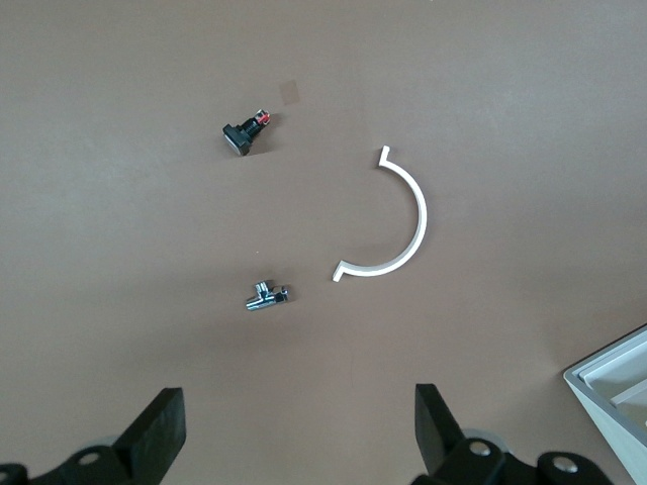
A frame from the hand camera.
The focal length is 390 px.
camera distance the point at 133,298 minus the point at 344,34 ... 77 millimetres
the point at 280,60 distance to camera ... 523 millimetres
distance from camera to the point at 327,349 ... 582 millimetres
